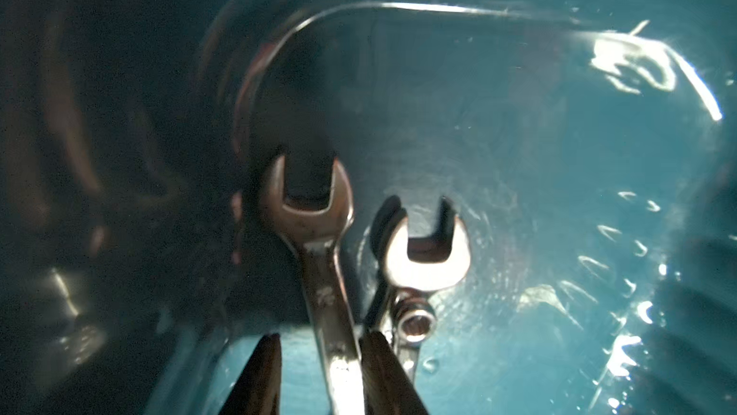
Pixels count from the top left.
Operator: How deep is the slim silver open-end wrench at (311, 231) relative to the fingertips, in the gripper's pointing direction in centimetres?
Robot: 1.1 centimeters
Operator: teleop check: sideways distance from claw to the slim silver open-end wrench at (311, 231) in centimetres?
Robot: 0.3 centimeters to the left
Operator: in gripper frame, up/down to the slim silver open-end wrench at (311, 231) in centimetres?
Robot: 3.2 centimeters up
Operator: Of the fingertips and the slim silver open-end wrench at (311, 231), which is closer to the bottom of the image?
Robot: the fingertips
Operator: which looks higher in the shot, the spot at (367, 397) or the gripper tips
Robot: the gripper tips
